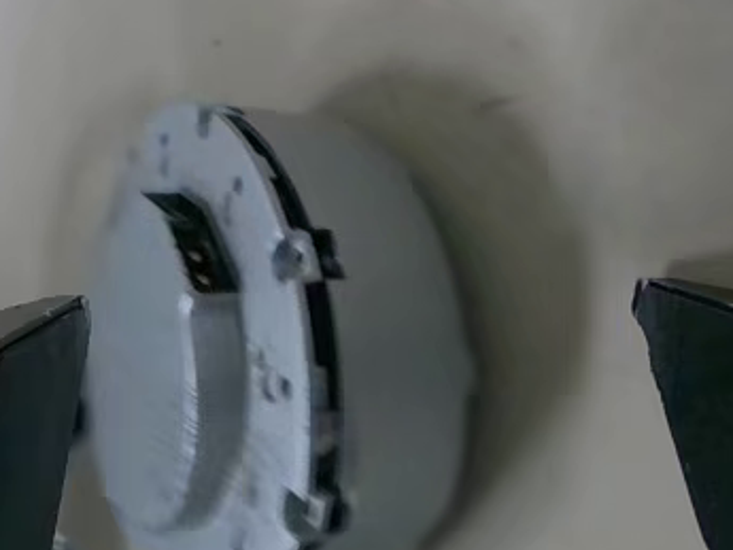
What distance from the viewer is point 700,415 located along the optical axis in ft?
0.30

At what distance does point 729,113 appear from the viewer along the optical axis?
0.334ft

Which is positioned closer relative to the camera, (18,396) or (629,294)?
(18,396)

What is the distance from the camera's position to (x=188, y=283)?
0.390 feet

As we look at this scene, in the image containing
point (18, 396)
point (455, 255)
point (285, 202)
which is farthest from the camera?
point (455, 255)

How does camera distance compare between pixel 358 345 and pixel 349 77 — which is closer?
pixel 358 345

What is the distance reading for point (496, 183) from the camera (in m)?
0.13

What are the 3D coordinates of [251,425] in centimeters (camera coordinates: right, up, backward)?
(-1.6, -2.1, -12.0)

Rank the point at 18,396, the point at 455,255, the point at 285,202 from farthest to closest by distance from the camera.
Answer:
1. the point at 455,255
2. the point at 285,202
3. the point at 18,396

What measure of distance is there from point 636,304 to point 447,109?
46mm

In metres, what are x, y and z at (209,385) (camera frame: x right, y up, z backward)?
(-0.023, -0.016, -0.120)

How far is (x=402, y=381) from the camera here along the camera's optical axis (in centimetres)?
11.5

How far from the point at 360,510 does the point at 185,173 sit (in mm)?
54

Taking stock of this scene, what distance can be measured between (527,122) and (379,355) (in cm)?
4.1

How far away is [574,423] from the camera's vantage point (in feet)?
0.39

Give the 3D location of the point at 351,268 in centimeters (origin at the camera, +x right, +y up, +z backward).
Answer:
(-0.2, 0.1, -10.5)

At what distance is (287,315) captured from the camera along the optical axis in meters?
0.10

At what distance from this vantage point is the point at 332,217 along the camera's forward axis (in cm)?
10.6

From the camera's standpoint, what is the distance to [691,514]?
10.6 cm

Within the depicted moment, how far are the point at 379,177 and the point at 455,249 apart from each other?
25 mm

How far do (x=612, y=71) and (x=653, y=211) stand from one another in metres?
0.02
